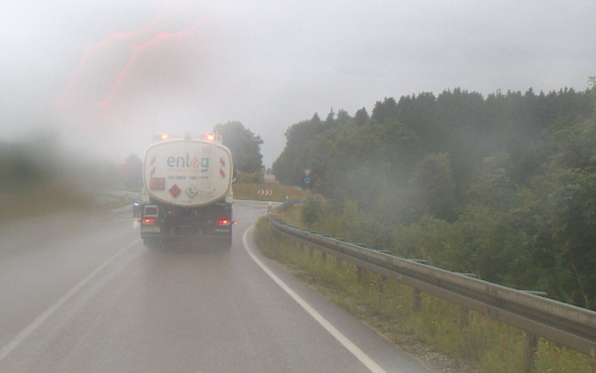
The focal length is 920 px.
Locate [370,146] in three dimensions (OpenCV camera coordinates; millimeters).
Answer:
(3729, -1974, 48283)

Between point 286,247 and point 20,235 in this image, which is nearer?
point 286,247

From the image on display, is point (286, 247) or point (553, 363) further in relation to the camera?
point (286, 247)

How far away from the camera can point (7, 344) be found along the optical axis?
892cm

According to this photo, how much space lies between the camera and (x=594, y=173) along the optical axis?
15.1 m

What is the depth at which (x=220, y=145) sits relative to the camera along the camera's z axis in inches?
946

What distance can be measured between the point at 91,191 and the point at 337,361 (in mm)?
15872

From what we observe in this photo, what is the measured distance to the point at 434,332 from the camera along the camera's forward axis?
1090cm

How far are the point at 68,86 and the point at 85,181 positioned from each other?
241cm

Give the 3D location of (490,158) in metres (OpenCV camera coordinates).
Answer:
(3.43, -0.48, 16.84)

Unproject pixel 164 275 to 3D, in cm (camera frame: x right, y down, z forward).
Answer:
(-348, 219, 2364)

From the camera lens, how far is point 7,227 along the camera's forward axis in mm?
31207

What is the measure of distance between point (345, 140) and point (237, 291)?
2579cm

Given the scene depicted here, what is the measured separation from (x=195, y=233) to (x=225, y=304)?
6.33 feet

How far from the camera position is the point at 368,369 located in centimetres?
821

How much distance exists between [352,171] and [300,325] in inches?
1492

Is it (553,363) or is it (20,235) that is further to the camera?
(20,235)

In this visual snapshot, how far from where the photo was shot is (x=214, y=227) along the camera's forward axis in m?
23.9

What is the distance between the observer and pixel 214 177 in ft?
78.4

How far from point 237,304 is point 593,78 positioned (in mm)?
10913

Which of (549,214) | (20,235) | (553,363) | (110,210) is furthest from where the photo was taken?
(20,235)

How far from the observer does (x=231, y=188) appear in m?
24.1

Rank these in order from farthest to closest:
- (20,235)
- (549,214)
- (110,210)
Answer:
(20,235), (110,210), (549,214)
